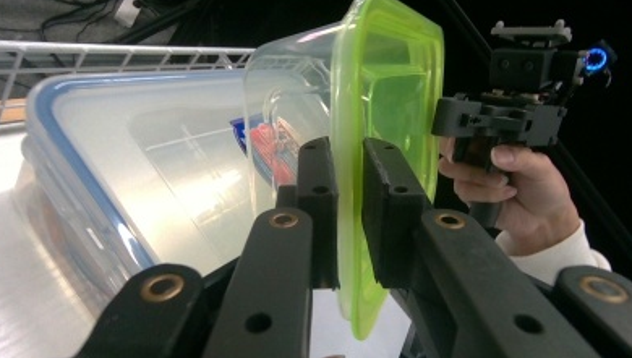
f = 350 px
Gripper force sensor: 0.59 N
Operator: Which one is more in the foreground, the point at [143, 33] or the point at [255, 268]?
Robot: The point at [255, 268].
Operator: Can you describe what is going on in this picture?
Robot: A black gripper is holding the edge of a clear container with a bright green lid or rim, tilted on its side. To the left is a larger clear container with a blue rim, near a white wire rack. On the right, a person's hand holds another black hand-held device against a dark background.
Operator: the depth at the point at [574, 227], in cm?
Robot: 29.7cm.
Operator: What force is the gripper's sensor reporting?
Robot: The gripper force sensor reads 0.59 N.
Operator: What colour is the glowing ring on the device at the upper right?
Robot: Blue
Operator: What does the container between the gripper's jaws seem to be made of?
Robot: Plastic
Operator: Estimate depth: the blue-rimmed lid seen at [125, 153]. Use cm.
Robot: 13.4cm.
